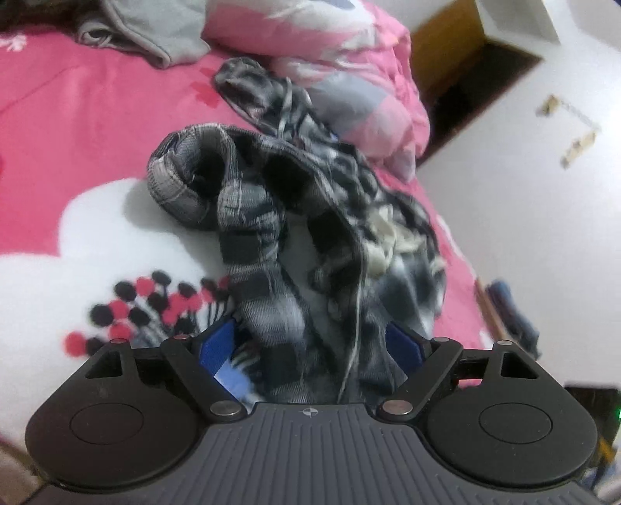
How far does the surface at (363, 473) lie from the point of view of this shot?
43 millimeters

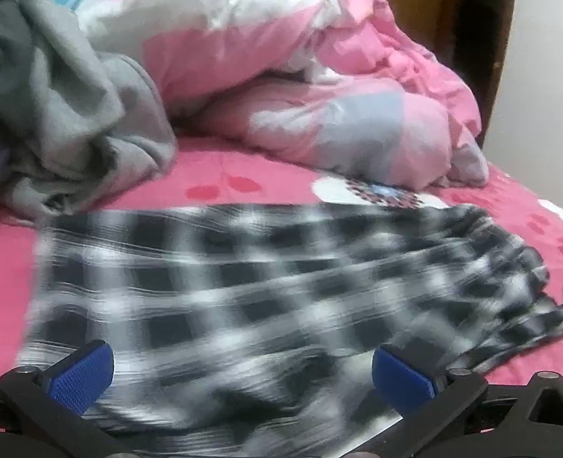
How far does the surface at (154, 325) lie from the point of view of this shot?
235 millimeters

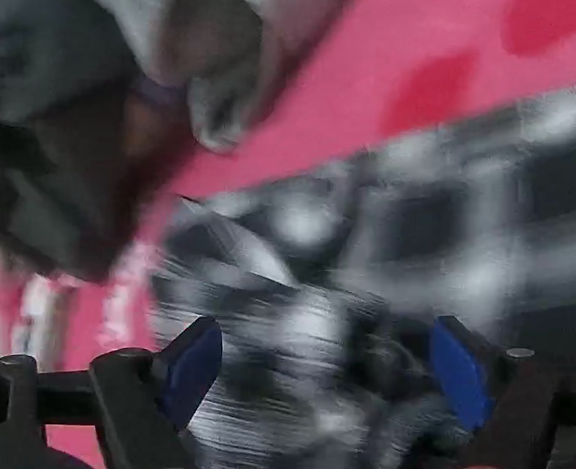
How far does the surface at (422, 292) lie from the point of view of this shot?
180 millimeters

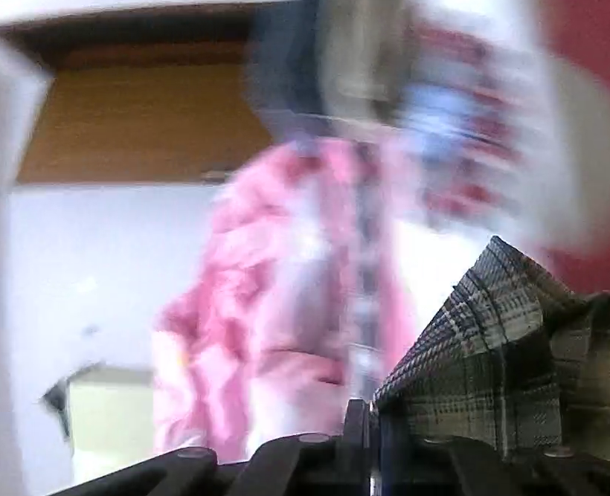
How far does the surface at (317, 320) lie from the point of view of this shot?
850 millimeters

